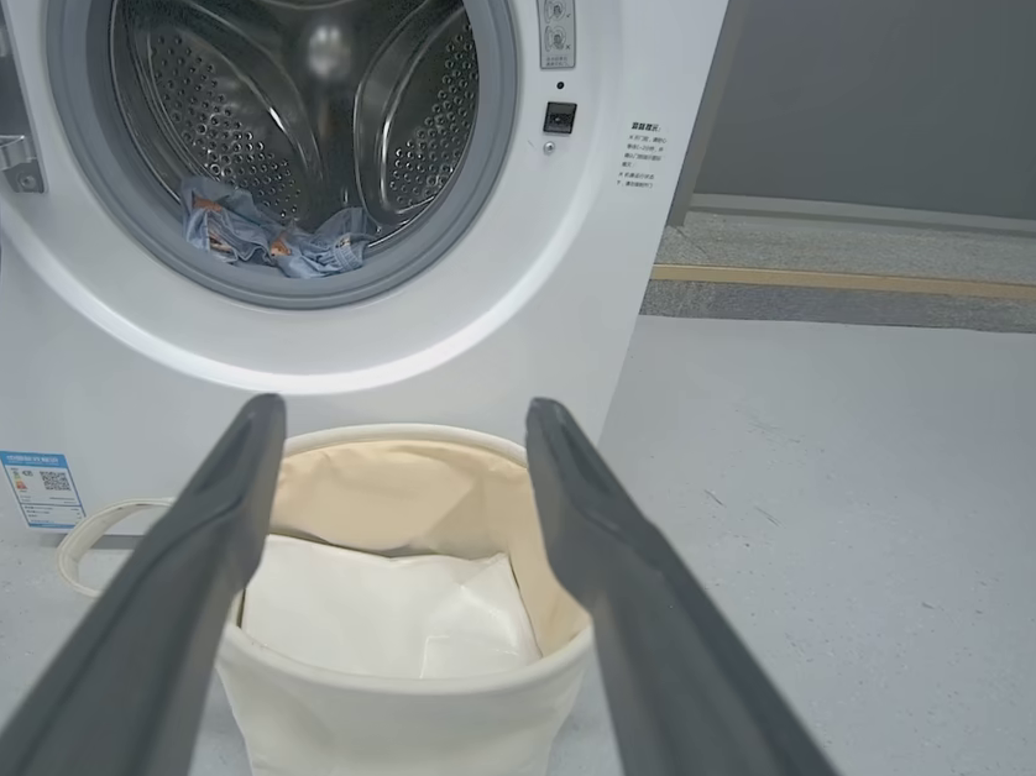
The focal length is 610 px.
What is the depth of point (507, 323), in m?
0.54
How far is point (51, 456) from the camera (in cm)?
62.0
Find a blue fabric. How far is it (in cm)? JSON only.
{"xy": [233, 230], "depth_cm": 57.2}
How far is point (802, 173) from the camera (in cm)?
135.9
